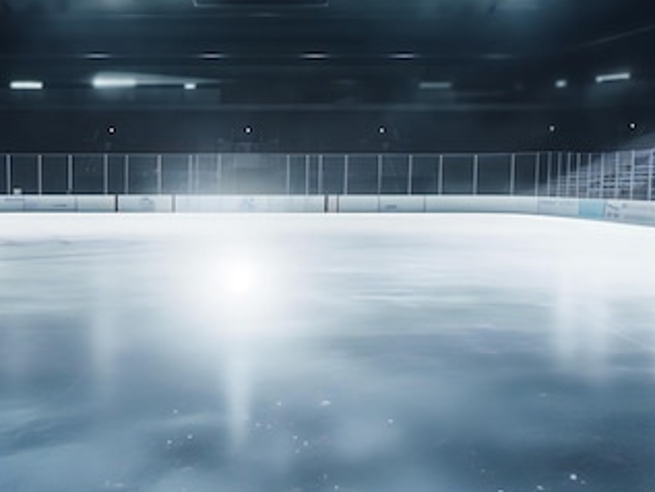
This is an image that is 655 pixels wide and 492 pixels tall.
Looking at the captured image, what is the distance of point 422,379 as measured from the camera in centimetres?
502

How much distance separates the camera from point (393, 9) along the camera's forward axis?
2697 cm

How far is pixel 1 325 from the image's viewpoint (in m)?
6.52

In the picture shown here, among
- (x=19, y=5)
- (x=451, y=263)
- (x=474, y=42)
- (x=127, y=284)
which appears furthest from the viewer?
(x=474, y=42)

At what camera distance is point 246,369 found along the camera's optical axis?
16.8 feet

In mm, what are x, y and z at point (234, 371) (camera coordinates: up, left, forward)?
(-842, 629, 5060)

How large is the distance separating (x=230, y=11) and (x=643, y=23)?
47.4 feet

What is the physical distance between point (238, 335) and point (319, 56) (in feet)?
91.6

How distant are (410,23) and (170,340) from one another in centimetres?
2539

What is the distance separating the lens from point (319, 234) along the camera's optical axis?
1888cm

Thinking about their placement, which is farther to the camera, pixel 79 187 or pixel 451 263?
pixel 79 187

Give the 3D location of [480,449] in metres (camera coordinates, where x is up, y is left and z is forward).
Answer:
(-0.98, -0.73, 3.71)

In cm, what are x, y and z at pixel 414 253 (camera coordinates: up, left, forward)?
(-14, -156, 1399)

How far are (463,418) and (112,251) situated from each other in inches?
419

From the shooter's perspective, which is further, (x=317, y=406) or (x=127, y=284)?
(x=127, y=284)

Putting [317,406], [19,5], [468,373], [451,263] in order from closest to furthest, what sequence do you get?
[317,406] → [468,373] → [451,263] → [19,5]

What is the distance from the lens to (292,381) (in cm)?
486

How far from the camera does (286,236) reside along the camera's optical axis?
59.2 ft

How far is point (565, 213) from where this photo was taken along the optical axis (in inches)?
1147

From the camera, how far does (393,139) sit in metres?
37.6

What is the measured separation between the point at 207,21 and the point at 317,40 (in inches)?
186

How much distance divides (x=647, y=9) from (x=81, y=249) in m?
20.2

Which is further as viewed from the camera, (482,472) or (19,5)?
(19,5)
